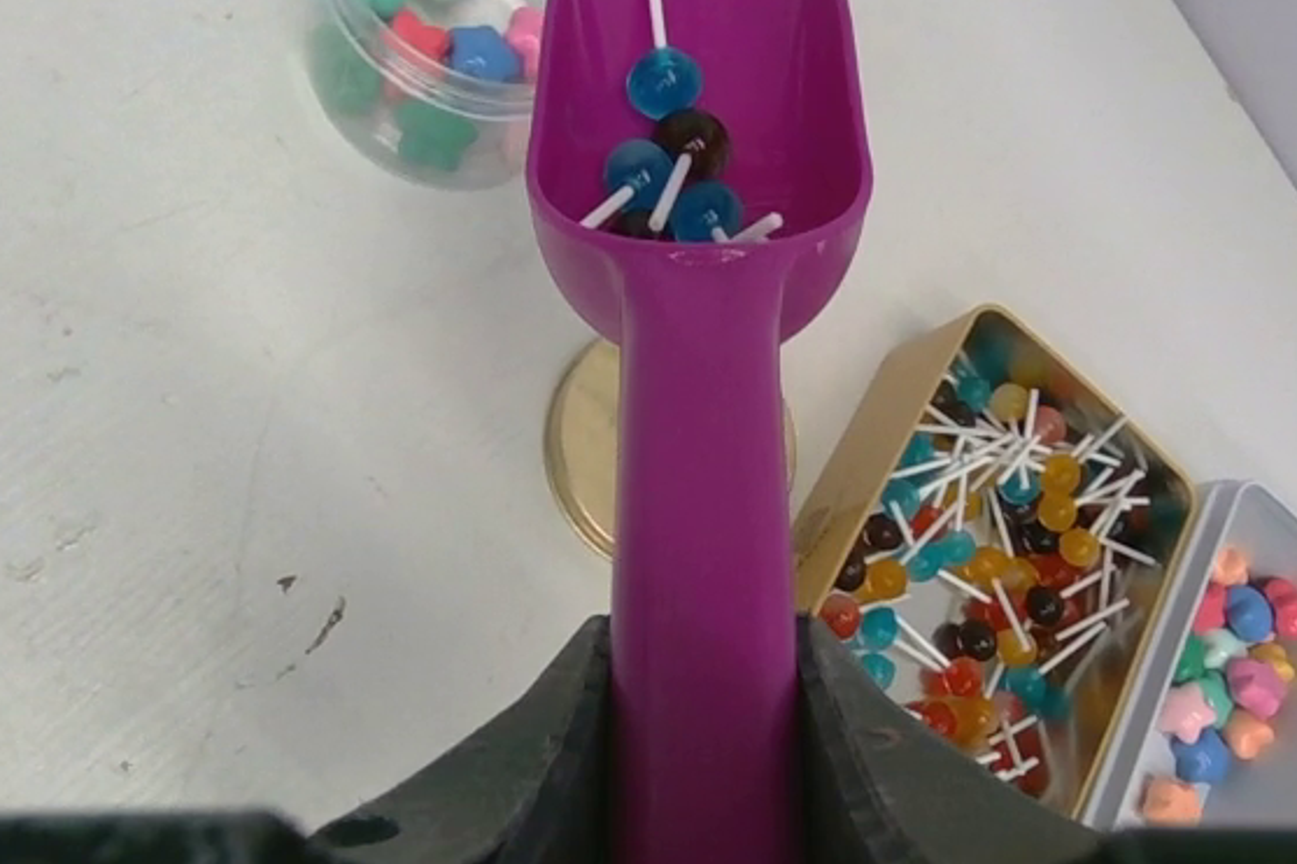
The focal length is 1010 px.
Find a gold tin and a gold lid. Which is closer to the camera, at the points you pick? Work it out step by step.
Gold tin: at (986, 334), depth ≈ 34.9 cm
Gold lid: at (580, 429), depth ≈ 31.0 cm
Depths: 31.0 < 34.9
Answer: gold lid
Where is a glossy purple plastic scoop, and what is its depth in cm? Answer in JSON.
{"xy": [697, 306], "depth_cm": 14.0}
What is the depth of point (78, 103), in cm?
27.3
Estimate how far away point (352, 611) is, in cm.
28.4
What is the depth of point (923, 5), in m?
0.407
